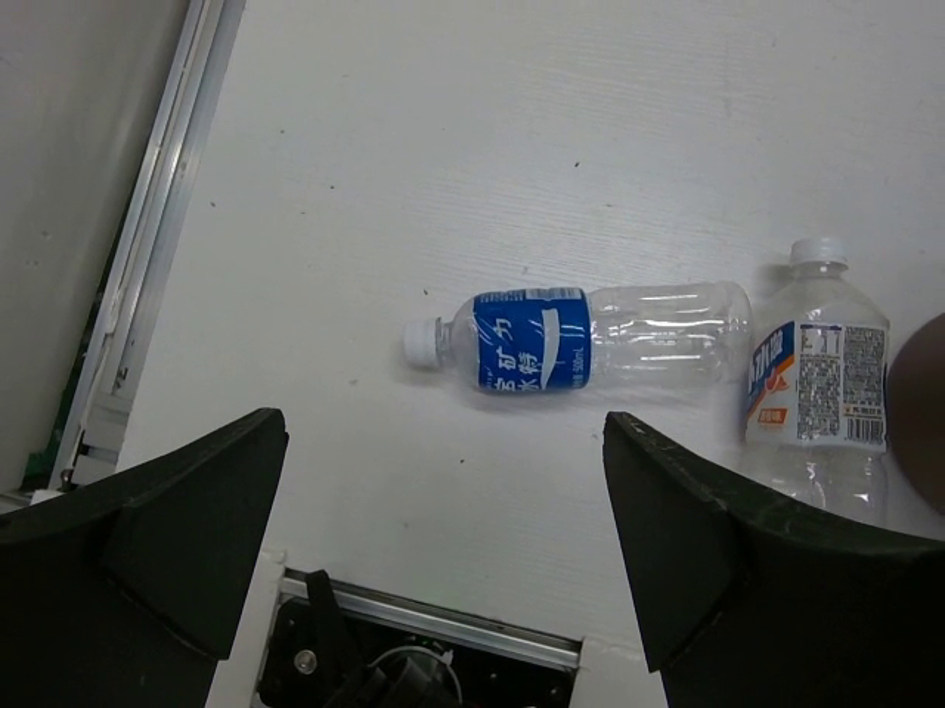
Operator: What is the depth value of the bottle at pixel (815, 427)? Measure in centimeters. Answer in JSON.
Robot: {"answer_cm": 32.2}
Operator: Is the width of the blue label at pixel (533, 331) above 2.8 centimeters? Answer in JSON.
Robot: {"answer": true}
